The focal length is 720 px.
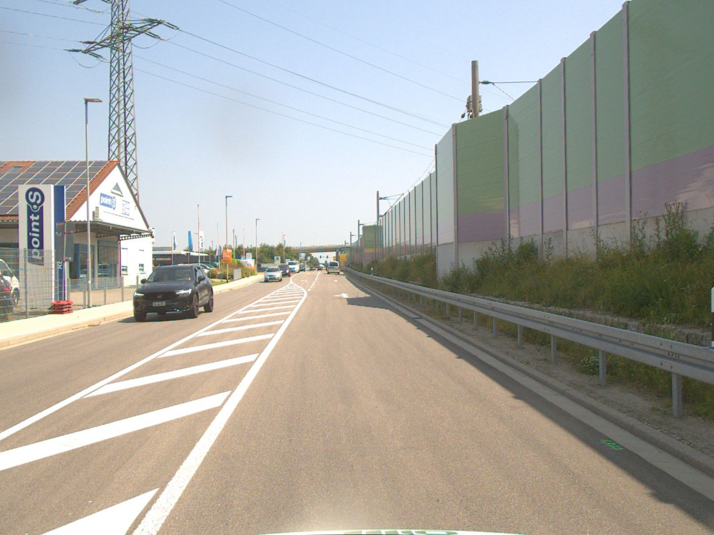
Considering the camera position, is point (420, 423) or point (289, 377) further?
point (289, 377)

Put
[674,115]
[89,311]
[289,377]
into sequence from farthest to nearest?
1. [89,311]
2. [674,115]
3. [289,377]

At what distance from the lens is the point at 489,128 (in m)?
26.8

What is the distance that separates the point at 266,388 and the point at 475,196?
1991 cm

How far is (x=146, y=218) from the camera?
196 feet

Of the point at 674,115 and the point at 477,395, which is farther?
the point at 674,115

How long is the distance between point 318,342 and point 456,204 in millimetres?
15700

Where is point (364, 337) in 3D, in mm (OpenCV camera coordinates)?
(159, 1443, 15503)

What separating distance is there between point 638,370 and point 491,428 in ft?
12.6

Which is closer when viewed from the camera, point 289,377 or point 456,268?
point 289,377

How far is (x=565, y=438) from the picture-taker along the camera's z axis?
21.4 feet

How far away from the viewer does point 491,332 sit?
16.4m

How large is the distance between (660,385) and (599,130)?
33.3 feet

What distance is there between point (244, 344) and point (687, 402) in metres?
8.81

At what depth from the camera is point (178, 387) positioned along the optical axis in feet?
30.4

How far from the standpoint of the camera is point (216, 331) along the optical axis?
17.5 meters

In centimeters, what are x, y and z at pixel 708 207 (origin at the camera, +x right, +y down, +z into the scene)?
(614, -100, 1254)

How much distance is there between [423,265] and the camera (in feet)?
133

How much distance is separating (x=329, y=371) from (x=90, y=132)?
67.3ft

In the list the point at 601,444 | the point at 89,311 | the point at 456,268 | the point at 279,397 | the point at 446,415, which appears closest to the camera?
the point at 601,444

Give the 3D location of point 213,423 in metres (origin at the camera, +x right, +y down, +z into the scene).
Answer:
(-1.38, 1.43, 6.97)

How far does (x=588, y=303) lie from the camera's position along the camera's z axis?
14.8 m

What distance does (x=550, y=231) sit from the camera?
70.7ft
